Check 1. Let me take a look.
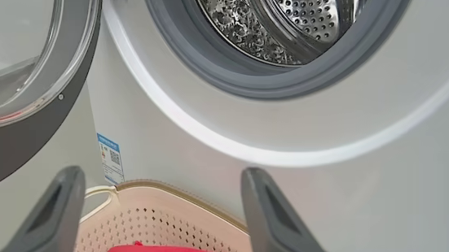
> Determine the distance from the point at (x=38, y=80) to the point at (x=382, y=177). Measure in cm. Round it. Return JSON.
{"result_cm": 34}
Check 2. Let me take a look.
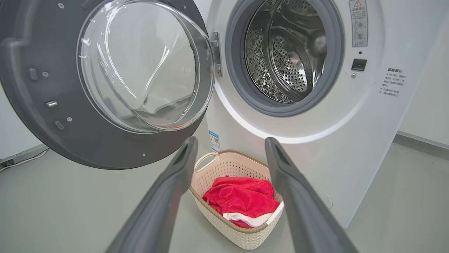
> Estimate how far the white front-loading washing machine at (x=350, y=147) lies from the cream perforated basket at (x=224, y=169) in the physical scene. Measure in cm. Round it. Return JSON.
{"result_cm": 38}
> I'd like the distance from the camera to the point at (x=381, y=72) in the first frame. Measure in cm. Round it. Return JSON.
{"result_cm": 40}
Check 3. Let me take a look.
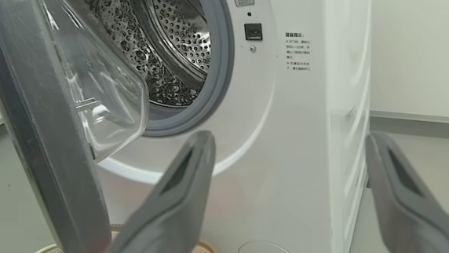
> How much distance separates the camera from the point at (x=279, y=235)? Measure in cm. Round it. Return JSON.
{"result_cm": 56}
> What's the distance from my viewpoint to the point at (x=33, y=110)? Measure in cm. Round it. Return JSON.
{"result_cm": 26}
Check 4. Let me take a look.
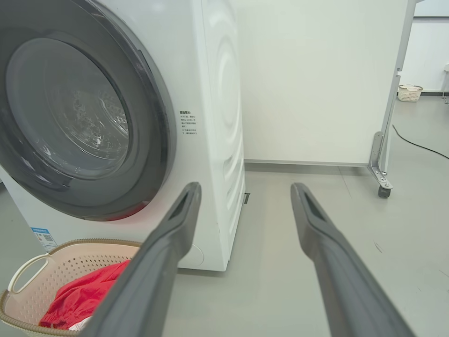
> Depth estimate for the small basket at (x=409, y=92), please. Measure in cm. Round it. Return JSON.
{"result_cm": 213}
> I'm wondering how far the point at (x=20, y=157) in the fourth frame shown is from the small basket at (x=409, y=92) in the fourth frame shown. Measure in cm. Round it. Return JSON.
{"result_cm": 284}
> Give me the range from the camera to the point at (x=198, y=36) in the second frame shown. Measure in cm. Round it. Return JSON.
{"result_cm": 39}
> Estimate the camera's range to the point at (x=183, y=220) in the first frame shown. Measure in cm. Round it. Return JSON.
{"result_cm": 55}
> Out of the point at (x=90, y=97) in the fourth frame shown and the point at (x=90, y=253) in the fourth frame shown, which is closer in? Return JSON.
{"result": "point at (x=90, y=97) in the fourth frame shown"}
